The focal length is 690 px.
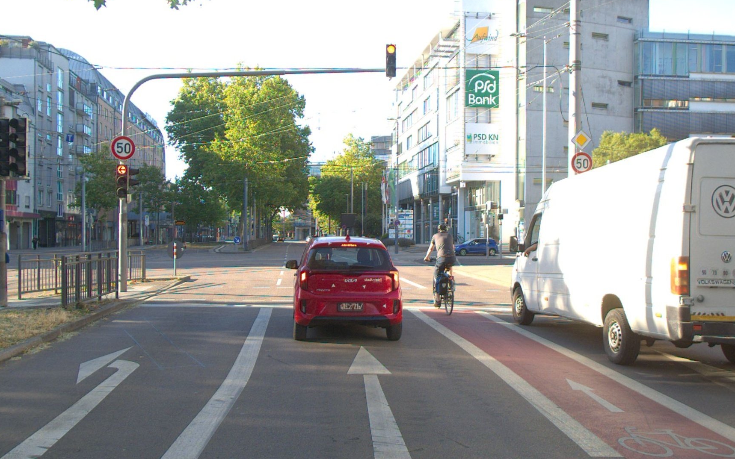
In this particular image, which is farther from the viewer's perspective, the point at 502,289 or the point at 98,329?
the point at 502,289

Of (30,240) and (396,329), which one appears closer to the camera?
(396,329)

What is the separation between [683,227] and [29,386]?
22.7 ft

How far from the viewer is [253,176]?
68.4 metres

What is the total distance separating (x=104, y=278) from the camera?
14.3 meters

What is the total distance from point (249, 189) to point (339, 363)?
62.5 m

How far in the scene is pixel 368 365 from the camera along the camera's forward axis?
8.11 metres

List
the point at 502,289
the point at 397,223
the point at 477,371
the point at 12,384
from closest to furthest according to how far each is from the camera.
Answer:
1. the point at 12,384
2. the point at 477,371
3. the point at 502,289
4. the point at 397,223

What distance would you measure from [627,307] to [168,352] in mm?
5824

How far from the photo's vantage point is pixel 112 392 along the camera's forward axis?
21.6ft

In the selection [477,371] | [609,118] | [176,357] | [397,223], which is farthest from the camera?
[609,118]

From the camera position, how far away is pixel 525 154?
67.3 m

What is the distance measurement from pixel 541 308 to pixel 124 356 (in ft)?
22.2

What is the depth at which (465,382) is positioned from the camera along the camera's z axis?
7240 millimetres

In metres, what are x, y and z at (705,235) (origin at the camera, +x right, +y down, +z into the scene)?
(3.64, 0.06, 7.40)

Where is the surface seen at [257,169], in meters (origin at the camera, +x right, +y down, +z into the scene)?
(-10.59, -5.56, 66.61)

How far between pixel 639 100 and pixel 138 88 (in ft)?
207

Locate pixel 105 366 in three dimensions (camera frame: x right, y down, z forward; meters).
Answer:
(-2.99, 1.49, 7.89)

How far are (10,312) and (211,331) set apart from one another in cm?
443

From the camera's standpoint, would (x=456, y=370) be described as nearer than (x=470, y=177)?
Yes

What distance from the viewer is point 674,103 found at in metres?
70.8

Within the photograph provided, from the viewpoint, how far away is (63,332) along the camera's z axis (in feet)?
33.3

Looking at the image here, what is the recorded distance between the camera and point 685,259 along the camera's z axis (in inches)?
288
